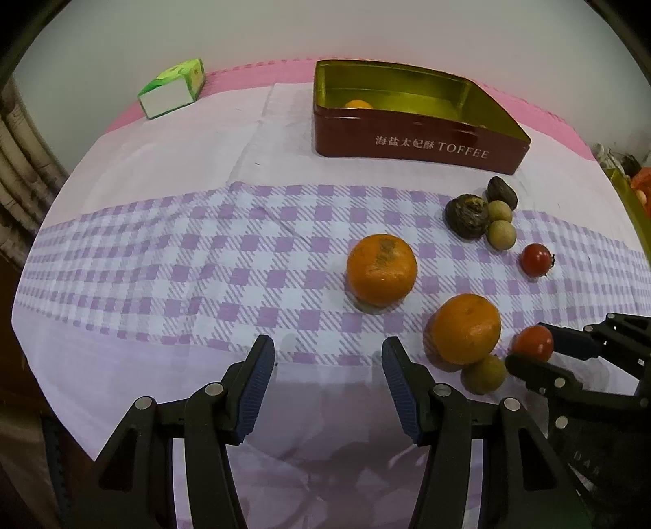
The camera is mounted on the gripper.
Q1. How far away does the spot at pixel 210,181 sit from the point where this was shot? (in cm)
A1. ~20.5 cm

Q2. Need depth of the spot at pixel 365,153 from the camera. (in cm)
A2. ~21.0 cm

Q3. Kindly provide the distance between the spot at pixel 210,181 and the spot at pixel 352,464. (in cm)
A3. ~24.9 cm

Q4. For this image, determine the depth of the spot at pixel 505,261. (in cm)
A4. ~16.6 cm

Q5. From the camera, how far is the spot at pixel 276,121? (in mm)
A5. ~247 mm

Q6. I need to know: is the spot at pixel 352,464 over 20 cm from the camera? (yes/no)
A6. no

